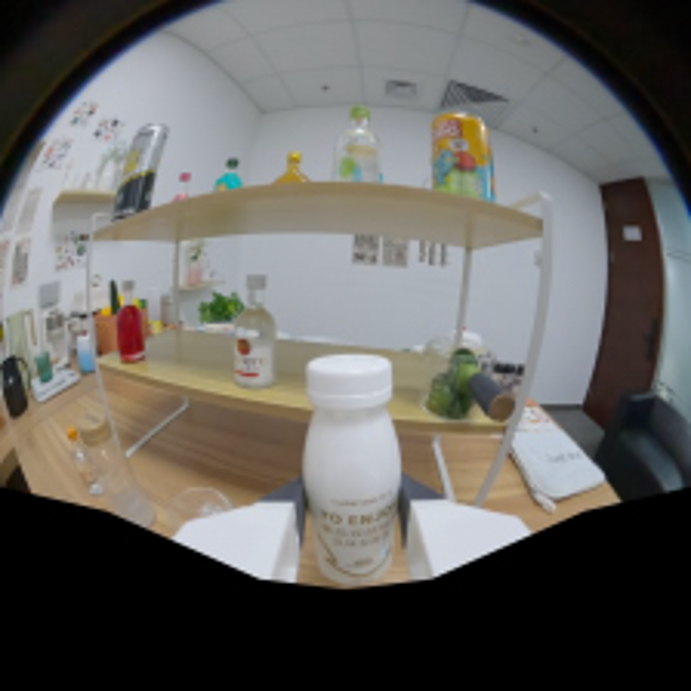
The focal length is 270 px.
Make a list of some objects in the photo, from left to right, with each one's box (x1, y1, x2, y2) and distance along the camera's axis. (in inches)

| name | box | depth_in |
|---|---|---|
| wooden two-tier shelf | [93, 182, 552, 503] | 10.6 |
| red bottle | [117, 281, 145, 364] | 9.5 |
| green potted plant | [197, 290, 244, 324] | 54.9 |
| clear plastic bottle | [234, 275, 278, 389] | 8.4 |
| clear plastic bottle | [275, 151, 312, 185] | 11.0 |
| clear plastic bottle | [333, 105, 383, 182] | 6.7 |
| yellow snack can | [432, 114, 497, 201] | 5.9 |
| white cloth bag | [512, 407, 605, 512] | 11.9 |

